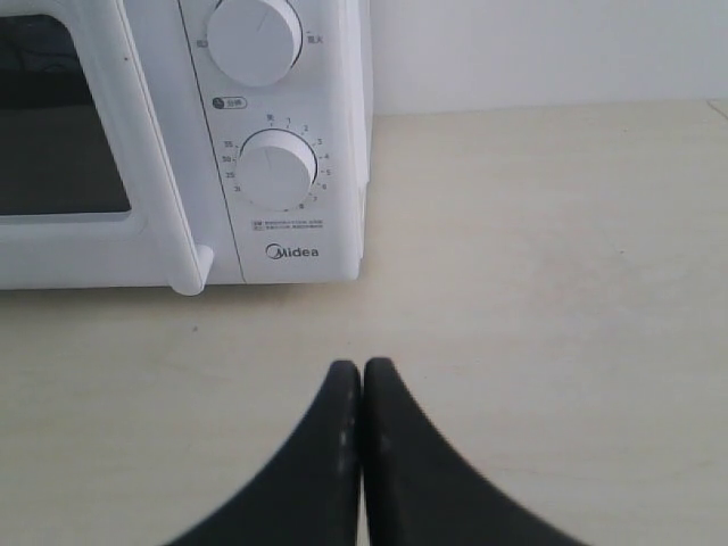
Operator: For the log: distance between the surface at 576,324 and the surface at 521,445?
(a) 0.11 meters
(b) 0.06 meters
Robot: (a) 0.11 meters
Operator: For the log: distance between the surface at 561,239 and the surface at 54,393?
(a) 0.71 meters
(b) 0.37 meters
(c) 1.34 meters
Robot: (b) 0.37 meters
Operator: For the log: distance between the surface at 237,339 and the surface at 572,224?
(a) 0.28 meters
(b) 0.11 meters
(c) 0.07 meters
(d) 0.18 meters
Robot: (a) 0.28 meters
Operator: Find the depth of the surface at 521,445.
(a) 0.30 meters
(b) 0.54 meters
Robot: (a) 0.30 meters
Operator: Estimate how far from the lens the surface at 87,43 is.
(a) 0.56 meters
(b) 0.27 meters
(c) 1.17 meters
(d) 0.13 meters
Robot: (b) 0.27 meters
